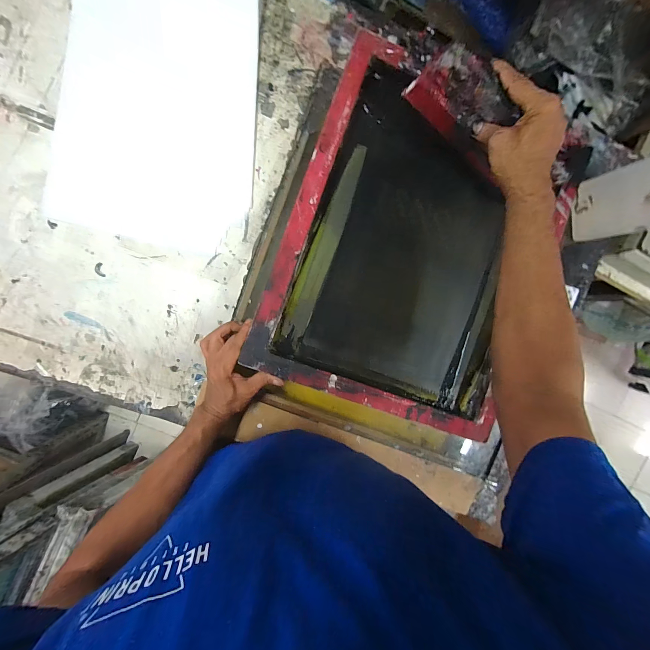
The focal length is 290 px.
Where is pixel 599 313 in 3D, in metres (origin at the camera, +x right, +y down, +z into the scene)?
(1.110, -0.048, 1.193)

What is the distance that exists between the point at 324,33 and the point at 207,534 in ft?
2.100

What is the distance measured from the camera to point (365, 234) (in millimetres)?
465

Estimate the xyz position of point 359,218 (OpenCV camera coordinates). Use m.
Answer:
(0.054, -0.168, 0.462)

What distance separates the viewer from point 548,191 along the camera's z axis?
322 millimetres

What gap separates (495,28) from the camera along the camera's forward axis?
572 millimetres

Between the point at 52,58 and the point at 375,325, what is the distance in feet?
1.978

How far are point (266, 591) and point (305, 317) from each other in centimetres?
33.1

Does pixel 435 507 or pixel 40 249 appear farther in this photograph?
pixel 40 249

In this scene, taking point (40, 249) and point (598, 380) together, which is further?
point (598, 380)

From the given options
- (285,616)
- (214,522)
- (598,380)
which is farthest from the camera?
(598,380)

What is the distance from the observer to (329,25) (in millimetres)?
443

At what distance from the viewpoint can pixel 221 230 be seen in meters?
0.466

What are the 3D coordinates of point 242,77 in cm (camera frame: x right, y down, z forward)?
(-12.2, -36.8, 43.9)

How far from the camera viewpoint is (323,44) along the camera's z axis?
1.462 ft

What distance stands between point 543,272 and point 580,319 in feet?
4.100

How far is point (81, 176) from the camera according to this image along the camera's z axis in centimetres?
43.6

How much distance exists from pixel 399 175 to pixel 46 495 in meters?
1.310

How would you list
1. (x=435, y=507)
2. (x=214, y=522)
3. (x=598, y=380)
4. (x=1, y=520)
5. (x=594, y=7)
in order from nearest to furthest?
(x=214, y=522)
(x=435, y=507)
(x=594, y=7)
(x=1, y=520)
(x=598, y=380)

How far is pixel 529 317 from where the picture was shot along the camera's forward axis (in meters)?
0.319

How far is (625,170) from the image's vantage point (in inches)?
16.89

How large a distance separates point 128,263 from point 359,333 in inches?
14.99

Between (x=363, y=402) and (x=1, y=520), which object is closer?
(x=363, y=402)
